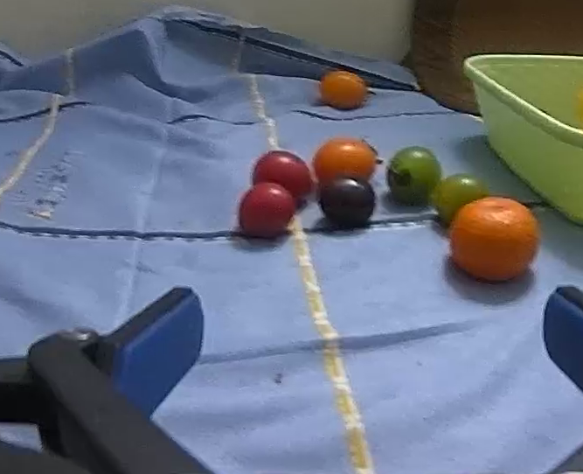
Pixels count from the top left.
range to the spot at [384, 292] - 260 millimeters
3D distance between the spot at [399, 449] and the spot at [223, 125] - 278 millimeters
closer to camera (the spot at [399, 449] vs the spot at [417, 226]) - The spot at [399, 449]
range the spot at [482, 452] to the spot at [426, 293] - 85 millimeters
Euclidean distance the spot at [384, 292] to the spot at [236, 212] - 93 millimeters
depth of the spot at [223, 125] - 418 millimeters
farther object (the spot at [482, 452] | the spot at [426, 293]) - The spot at [426, 293]
